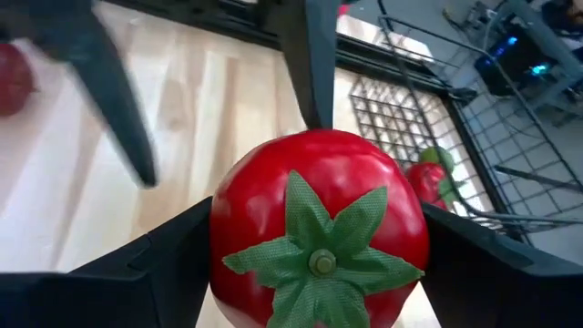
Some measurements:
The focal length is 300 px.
Which of the spot at (536, 153) and the spot at (235, 144) is at the front, depth-wise?
=> the spot at (235, 144)
I want to know how far the spot at (375, 262) is from the camera. Use centimetres.
=> approx. 7.3 centimeters
How much is the distance from the spot at (536, 153) to the spot at (375, 262)? Use centimetres.
=> approx. 308.6 centimeters
Which is closer to where the photo was taken from, the spot at (109, 158) or the spot at (422, 128)?
=> the spot at (109, 158)
I need to know which is nearer the camera, the spot at (445, 133) or the spot at (508, 46).
=> the spot at (445, 133)
Find the real distance, not the image one, between the spot at (508, 46) and the spot at (422, 128). Use centimetres.
=> approx. 299.8 centimeters
Please determine how far apart the spot at (109, 158) and the spot at (235, 144) are. Use centimetres.
=> approx. 12.4 centimeters
